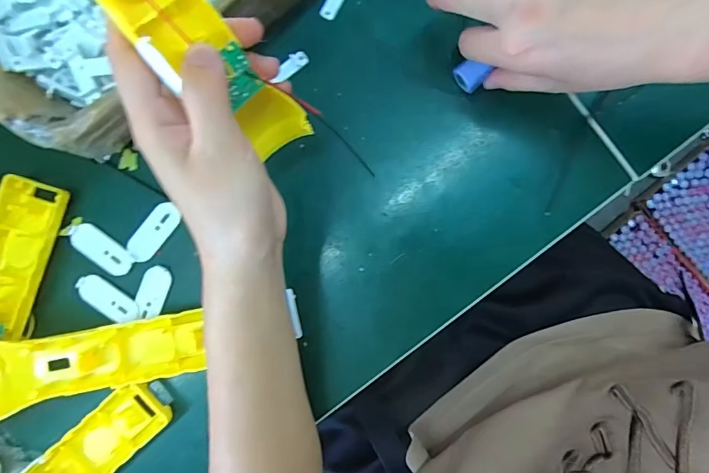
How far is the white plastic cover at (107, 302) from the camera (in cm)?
32.6
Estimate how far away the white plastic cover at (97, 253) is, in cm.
32.6
